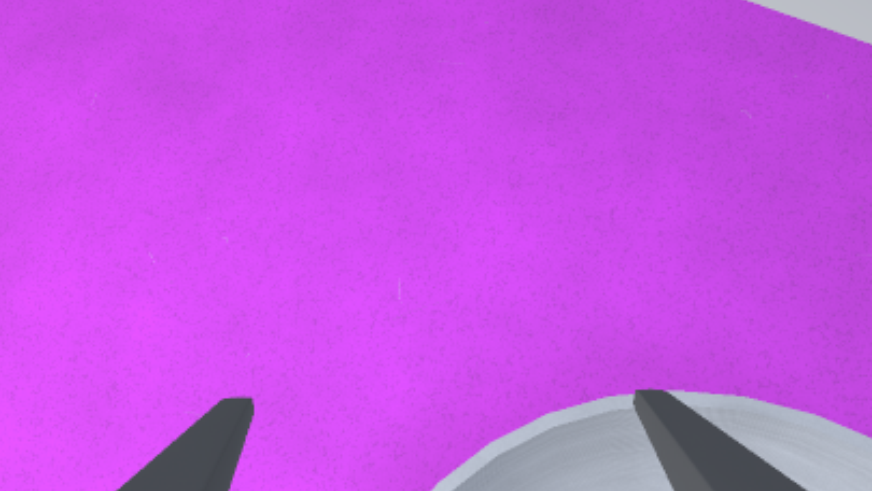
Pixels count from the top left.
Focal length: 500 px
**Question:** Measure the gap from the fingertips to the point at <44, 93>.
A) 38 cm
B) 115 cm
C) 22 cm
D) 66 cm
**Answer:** C)

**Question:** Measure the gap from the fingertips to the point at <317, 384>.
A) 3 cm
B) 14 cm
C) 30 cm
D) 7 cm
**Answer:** D)

